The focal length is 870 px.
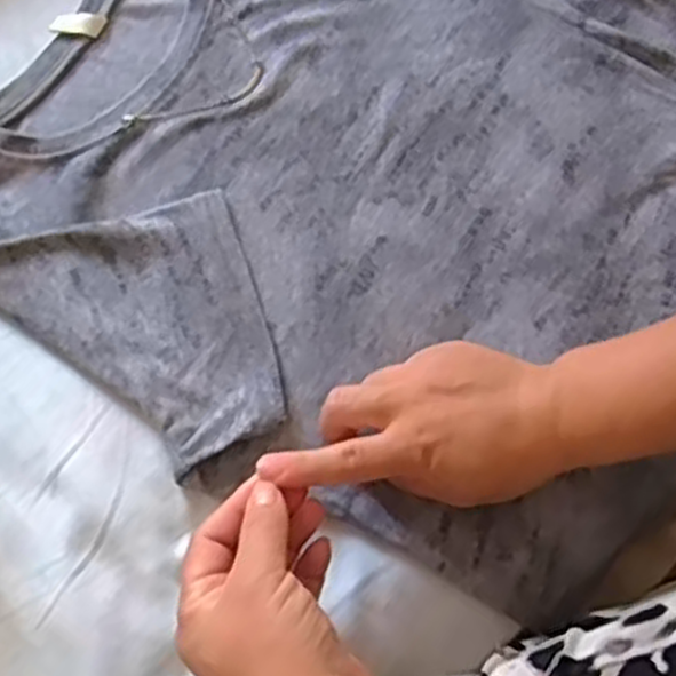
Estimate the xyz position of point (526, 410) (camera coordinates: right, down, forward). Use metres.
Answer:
(0.095, 0.035, 0.440)

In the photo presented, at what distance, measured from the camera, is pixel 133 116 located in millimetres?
557

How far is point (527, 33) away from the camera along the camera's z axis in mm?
561

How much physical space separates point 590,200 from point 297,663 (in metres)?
0.318

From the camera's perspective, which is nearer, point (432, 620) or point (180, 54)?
point (432, 620)

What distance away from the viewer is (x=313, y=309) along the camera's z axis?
516 millimetres

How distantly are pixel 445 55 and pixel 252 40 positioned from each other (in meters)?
0.129

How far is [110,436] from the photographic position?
0.502 metres

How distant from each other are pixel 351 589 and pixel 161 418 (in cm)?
13.6

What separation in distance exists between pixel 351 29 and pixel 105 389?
11.07 inches

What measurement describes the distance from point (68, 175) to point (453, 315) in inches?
9.95

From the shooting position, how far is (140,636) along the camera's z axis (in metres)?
0.471

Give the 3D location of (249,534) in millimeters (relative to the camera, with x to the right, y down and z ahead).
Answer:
(-38, 85, 403)

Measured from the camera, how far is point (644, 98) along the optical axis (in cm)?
54.7

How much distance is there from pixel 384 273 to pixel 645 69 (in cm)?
22.5

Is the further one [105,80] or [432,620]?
[105,80]

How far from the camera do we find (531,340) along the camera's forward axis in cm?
50.2

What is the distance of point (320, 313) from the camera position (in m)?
0.515

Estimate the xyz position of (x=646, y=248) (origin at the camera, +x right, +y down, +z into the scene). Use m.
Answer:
(0.188, -0.055, 0.518)

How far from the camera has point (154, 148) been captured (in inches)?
21.64
